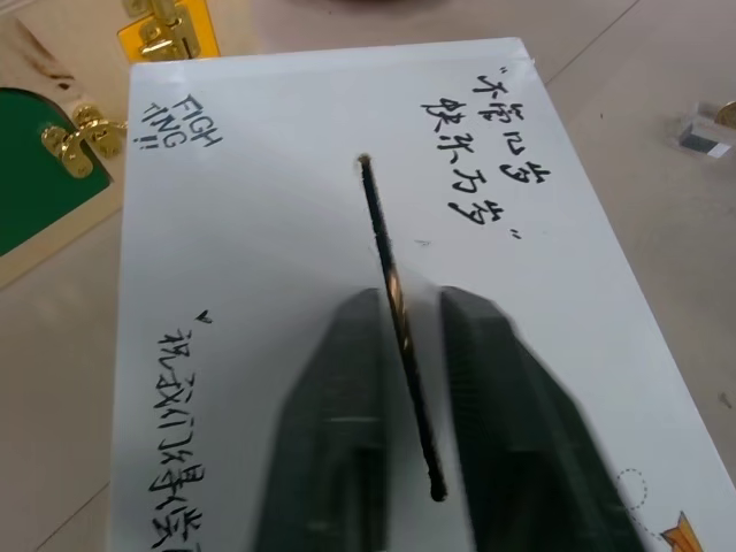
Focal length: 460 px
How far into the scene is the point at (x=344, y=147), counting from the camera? 12.4 cm
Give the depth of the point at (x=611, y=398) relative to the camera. 10.4 cm
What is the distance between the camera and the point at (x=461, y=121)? 13.3 cm
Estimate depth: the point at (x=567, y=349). 10.8 cm
